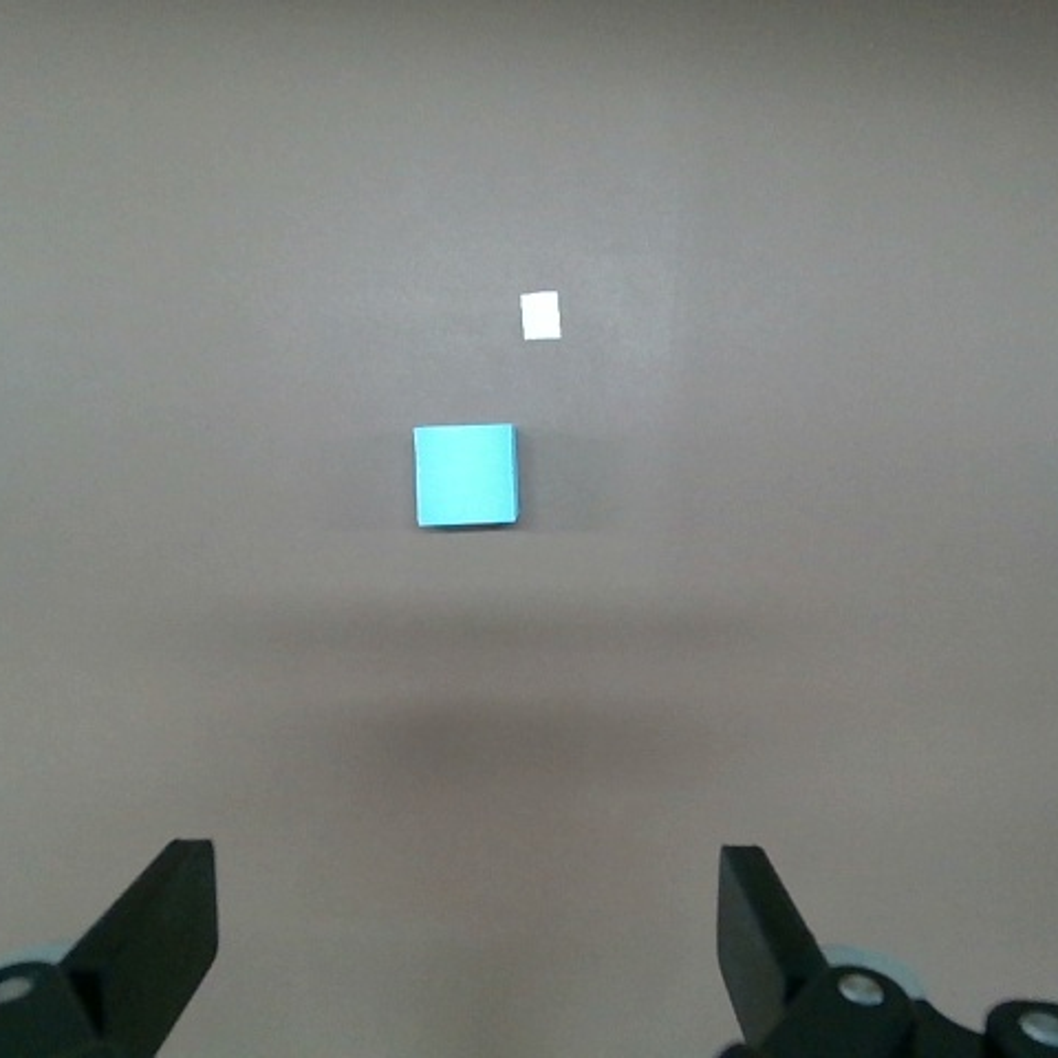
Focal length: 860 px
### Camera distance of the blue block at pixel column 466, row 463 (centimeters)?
52.7 centimeters, roughly.

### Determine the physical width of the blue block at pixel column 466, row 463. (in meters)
Best guess: 0.061 meters.

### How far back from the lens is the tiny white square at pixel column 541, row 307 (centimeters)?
About 56.7 centimeters.

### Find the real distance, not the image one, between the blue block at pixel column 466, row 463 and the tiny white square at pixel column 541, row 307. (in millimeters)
Roughly 124 millimeters.

